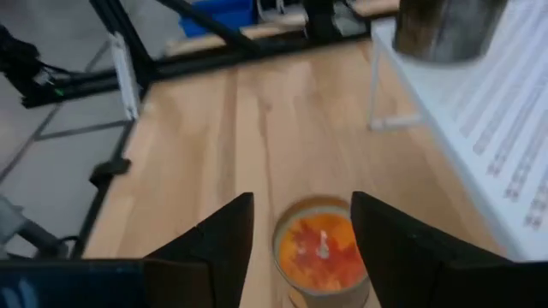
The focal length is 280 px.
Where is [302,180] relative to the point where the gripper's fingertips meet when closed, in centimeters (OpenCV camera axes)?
(2.5, 1.3, 23.5)

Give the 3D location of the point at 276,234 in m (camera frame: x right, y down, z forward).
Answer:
(0.001, 0.062, 0.215)

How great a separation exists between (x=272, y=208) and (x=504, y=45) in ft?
0.877

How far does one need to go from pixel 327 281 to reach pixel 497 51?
0.232m

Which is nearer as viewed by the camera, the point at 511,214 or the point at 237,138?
the point at 511,214

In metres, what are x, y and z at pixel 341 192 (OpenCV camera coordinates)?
(0.078, 0.043, 0.324)

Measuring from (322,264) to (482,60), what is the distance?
0.685ft

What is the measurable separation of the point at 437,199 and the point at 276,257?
0.198 m

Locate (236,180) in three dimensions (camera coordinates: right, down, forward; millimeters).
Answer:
(-49, 32, 364)

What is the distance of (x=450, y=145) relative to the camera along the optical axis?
17.4 cm

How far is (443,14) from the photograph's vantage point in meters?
0.221

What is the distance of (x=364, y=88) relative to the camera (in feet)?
1.457

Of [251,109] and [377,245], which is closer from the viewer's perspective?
[377,245]

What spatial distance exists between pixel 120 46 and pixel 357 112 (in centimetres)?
43.2

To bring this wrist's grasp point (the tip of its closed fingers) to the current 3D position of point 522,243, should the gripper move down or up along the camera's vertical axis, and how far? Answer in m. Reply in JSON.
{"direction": "down", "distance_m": 0.023}

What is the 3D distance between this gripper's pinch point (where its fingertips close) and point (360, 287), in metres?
0.119

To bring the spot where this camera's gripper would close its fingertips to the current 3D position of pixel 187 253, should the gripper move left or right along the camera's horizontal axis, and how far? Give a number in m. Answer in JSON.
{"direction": "left", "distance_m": 0.029}

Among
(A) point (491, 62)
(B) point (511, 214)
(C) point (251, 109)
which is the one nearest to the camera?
(B) point (511, 214)

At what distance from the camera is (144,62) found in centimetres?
54.1

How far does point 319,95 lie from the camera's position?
0.453m

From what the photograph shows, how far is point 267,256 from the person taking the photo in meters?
0.288

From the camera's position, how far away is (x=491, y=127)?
177mm

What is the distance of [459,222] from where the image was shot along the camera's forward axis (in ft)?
0.903

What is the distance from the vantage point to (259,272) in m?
0.279

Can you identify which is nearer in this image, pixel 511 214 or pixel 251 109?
pixel 511 214

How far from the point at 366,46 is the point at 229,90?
0.273 m

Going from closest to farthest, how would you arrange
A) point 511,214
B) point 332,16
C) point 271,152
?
point 511,214 < point 271,152 < point 332,16
